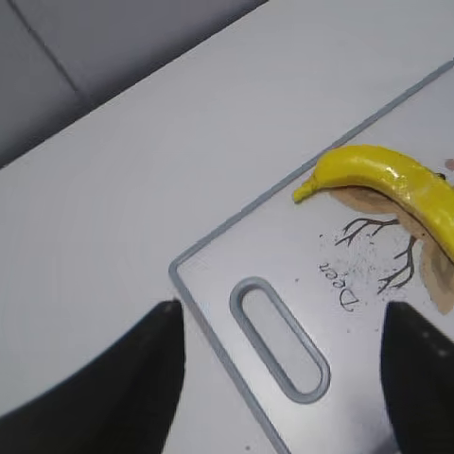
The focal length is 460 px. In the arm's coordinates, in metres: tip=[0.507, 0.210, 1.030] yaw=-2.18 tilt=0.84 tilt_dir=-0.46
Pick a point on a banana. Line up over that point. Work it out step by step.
Banana: pixel (381, 169)
Spot straight below the gripper: (334, 411)
Error right in the image ≈ 0.050 m
Error up in the image ≈ 0.184 m
Image right, in the arm's axes = (cos(yaw), sin(yaw)) = (cos(-2.18), sin(-2.18)) = (-0.572, -0.820)
Image up, in the arm's axes = (-sin(yaw), cos(yaw)) = (0.820, -0.572)
Move = error right × image right + error up × image up = 0.050 × (-0.572, -0.820) + 0.184 × (0.820, -0.572) = (0.122, -0.146) m
Target = tip + move = (0.507, 0.210) + (0.122, -0.146) = (0.629, 0.064) m
Distance to move = √(0.122² + (-0.146)²) = 0.190 m
Already lined up (within 0.02 m)? 0.190 ≥ 0.02, so no
